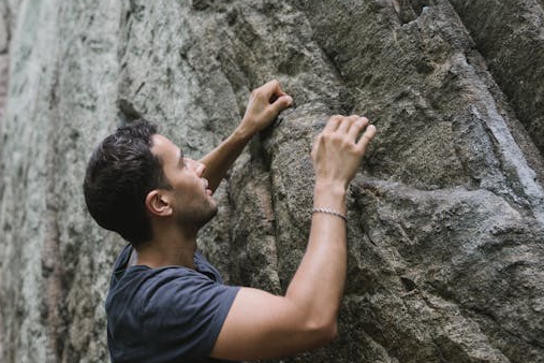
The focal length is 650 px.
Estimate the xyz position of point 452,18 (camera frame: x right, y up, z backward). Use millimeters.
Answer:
(846, 763, -3110)

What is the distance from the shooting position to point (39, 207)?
6.11 metres

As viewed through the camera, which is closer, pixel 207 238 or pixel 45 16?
pixel 207 238

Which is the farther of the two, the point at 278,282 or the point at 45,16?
the point at 45,16

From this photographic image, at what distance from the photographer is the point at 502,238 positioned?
8.36ft

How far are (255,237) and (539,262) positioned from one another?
4.73ft

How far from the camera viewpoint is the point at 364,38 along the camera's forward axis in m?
3.30

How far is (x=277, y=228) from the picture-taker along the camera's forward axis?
3318mm

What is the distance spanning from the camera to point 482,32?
306 cm

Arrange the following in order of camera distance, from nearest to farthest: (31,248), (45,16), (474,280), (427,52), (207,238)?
(474,280), (427,52), (207,238), (31,248), (45,16)

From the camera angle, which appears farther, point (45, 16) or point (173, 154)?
point (45, 16)

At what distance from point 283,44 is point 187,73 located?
84 centimetres

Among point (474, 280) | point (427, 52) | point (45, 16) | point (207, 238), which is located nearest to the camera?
point (474, 280)

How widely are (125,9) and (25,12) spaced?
4.15 m

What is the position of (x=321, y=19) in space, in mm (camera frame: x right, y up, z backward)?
(263, 863, -3520)

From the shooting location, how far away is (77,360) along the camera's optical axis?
4.81m

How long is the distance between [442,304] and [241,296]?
844 mm

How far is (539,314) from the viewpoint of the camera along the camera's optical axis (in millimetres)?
2429

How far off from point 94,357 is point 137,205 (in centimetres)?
206

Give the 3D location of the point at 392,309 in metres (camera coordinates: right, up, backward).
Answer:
(0.52, -0.55, -2.81)

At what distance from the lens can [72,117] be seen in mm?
5595

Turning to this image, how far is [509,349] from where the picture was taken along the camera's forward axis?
249 cm

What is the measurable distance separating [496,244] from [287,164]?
115 centimetres
